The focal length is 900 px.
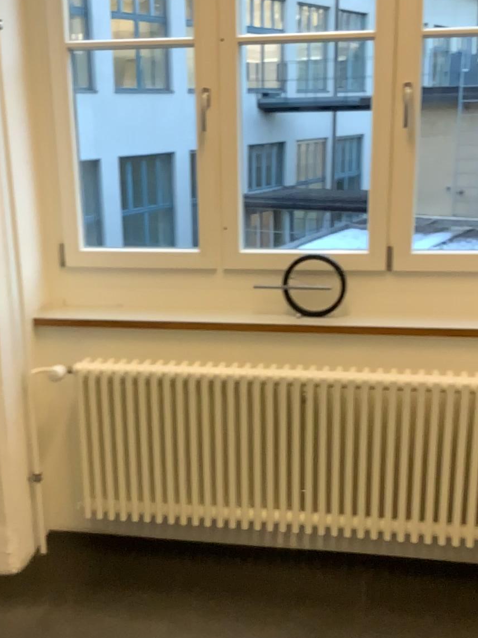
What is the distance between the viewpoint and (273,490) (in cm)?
319

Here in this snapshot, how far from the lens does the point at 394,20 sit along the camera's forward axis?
3.04 meters

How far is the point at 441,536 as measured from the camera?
313 cm

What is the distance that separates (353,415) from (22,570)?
1323mm

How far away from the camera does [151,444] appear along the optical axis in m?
3.20

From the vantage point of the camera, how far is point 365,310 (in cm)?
322

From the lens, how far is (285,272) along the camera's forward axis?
3284 millimetres

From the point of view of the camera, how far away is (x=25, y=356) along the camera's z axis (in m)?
3.37

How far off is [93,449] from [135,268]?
2.29ft

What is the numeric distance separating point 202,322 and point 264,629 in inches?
42.6

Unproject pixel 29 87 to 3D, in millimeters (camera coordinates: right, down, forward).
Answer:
(-743, -820, 3229)

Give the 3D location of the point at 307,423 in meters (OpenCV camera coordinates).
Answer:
(0.24, 0.36, 3.11)

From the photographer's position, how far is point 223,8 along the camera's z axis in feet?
10.1

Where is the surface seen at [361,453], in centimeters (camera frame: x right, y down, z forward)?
(43, 47, 311)

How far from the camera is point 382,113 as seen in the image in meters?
3.09
